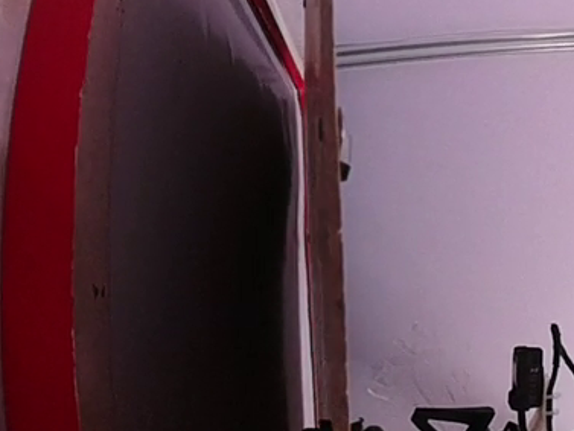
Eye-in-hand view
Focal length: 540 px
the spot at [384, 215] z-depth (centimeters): 83.0
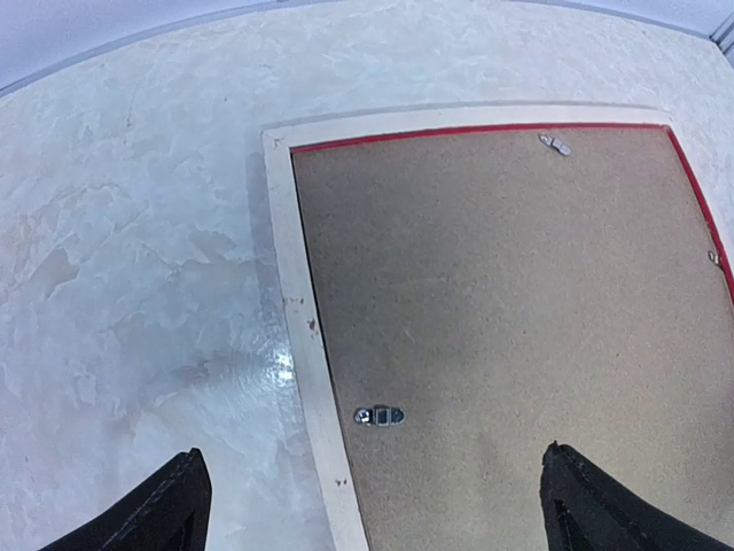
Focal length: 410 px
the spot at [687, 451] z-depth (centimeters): 19.1
